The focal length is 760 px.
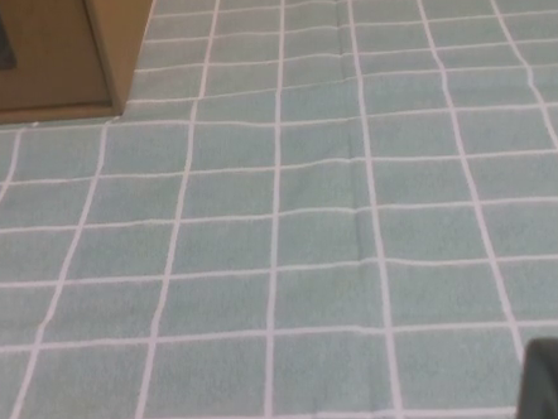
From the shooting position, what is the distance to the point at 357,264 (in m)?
0.328

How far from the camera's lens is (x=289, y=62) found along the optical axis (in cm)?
47.6

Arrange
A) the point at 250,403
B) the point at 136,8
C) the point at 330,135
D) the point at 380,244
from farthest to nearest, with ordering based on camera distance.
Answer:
the point at 136,8 → the point at 330,135 → the point at 380,244 → the point at 250,403

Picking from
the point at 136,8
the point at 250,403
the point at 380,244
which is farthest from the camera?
the point at 136,8

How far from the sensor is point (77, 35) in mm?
419

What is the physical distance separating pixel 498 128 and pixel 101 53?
8.51 inches

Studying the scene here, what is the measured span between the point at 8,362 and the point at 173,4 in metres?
0.333

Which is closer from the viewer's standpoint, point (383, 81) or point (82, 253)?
point (82, 253)

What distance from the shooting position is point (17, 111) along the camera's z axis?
0.445m

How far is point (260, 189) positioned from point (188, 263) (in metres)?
0.059

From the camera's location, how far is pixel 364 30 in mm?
500

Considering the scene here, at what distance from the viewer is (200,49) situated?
0.499 m

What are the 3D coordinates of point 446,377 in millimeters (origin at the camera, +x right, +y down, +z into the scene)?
(61, 62, 276)

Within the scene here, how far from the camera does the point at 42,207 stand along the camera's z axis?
381mm

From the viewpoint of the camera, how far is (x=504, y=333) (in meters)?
0.290

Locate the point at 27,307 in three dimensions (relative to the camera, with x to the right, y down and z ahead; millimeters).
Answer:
(-107, 42, 325)

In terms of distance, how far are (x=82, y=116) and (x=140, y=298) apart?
0.160m

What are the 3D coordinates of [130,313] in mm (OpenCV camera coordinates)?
(-62, 43, 316)

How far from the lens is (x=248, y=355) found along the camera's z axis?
29.2 cm

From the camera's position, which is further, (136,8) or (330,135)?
(136,8)

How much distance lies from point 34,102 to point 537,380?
39.2 centimetres

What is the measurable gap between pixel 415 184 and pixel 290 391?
13.6 cm

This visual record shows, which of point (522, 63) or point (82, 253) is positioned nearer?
point (82, 253)
